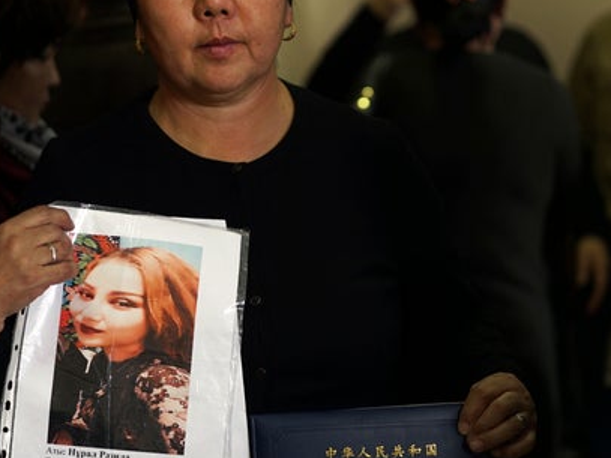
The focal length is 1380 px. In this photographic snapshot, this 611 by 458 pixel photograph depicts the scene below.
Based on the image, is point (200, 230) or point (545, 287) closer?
point (200, 230)

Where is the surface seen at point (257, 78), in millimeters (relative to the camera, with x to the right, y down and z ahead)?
(-57, -179, 1634)

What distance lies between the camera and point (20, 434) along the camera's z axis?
1515mm

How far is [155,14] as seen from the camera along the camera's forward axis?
160 cm

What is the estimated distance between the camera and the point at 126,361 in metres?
1.53

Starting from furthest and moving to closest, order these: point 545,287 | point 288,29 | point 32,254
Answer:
point 545,287
point 288,29
point 32,254

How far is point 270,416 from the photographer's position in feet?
4.95

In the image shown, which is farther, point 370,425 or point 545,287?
point 545,287

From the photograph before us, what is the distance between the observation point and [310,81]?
145 inches

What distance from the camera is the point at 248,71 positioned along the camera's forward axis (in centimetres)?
161

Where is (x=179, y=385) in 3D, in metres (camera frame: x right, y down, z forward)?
(-0.14, 0.17, 1.53)

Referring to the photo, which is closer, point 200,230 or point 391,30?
point 200,230

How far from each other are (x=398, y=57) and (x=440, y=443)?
6.21ft

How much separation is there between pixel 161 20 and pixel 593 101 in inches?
122

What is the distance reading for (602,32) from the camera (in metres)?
4.63

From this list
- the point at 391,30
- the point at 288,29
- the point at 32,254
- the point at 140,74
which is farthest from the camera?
the point at 391,30

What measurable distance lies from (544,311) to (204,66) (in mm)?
1975

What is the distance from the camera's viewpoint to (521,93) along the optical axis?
3340mm

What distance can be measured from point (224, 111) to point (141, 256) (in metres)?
0.23

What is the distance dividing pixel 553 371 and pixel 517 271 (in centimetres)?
28

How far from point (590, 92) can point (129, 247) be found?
323cm

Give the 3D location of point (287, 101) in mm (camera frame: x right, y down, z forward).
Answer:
(-23, -161, 1734)

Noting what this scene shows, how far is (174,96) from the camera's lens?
167 centimetres
